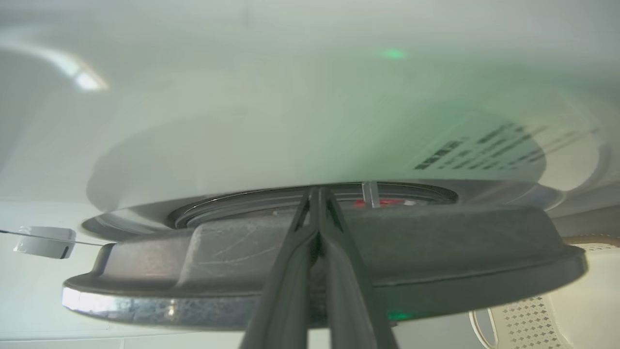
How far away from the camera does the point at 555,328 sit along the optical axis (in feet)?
1.19

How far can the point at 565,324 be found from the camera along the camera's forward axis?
35.2 centimetres

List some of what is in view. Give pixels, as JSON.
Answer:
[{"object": "door", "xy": [387, 247]}]
